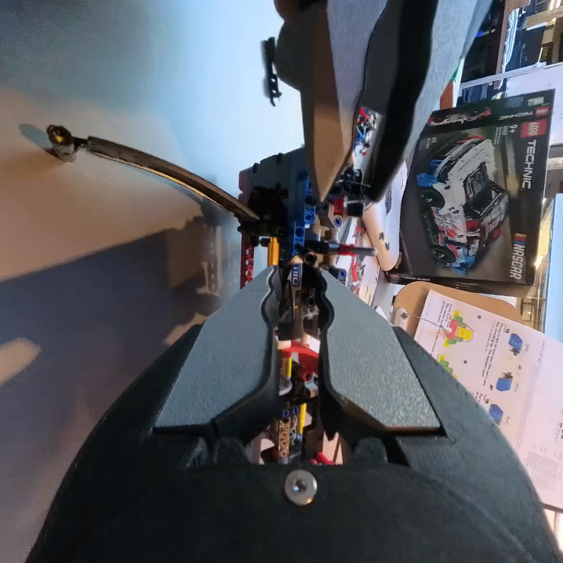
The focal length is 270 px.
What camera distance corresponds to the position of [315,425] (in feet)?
0.601

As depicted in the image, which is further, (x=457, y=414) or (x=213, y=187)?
(x=213, y=187)

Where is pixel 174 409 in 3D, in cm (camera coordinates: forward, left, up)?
(6.7, 2.6, -3.2)

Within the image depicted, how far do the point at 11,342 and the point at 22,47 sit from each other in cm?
12.5

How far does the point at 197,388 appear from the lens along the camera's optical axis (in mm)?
72

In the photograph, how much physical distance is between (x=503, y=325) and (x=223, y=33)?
0.576 m

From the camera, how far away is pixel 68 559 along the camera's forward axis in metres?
0.044

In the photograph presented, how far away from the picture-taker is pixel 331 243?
15.5 centimetres

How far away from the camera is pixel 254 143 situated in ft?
0.791

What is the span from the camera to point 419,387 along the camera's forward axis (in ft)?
0.228

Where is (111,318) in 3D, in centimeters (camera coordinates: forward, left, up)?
(16.2, 9.6, -2.2)

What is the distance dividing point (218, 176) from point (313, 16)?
0.438 ft

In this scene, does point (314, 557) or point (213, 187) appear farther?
point (213, 187)

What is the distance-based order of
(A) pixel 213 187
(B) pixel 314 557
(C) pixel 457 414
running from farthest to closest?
(A) pixel 213 187 > (C) pixel 457 414 > (B) pixel 314 557

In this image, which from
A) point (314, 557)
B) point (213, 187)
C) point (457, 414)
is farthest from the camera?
point (213, 187)

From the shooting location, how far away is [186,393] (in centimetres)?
7.1

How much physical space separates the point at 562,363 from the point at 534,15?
24.496ft

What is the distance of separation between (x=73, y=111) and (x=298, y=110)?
20.8cm

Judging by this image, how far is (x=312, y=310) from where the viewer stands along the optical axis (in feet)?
0.484

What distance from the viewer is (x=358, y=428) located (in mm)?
64

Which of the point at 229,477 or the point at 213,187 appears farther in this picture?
the point at 213,187

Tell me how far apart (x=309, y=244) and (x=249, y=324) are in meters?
0.072

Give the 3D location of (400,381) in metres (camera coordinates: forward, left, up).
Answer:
(0.071, -0.033, -0.028)
